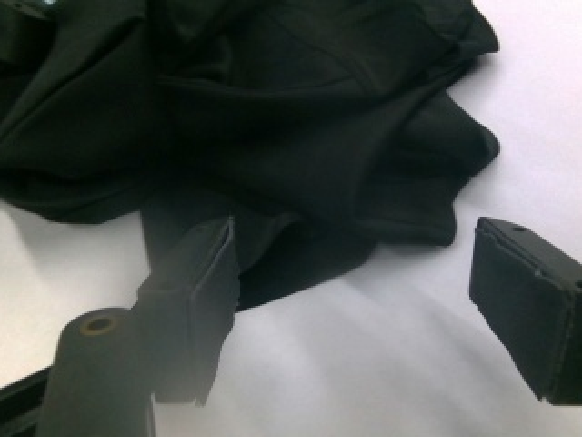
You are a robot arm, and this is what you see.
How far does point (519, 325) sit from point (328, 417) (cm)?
Around 6 cm
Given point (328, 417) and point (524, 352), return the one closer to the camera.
Point (524, 352)
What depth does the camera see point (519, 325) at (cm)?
Around 7 cm
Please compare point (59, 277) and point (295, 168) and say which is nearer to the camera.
Point (295, 168)
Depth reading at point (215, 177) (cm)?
Around 15 cm
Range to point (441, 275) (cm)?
Around 13 cm
